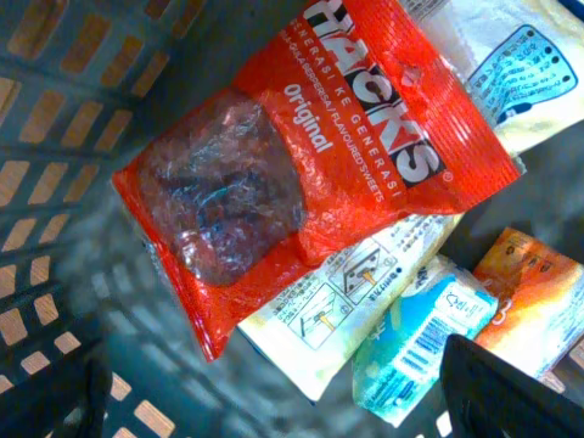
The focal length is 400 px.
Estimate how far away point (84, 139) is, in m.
0.196
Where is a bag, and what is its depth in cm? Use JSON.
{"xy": [346, 105], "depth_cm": 15.6}
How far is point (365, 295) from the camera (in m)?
0.191
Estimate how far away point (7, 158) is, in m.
0.165
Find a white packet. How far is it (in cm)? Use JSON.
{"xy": [543, 72], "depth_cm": 14.9}
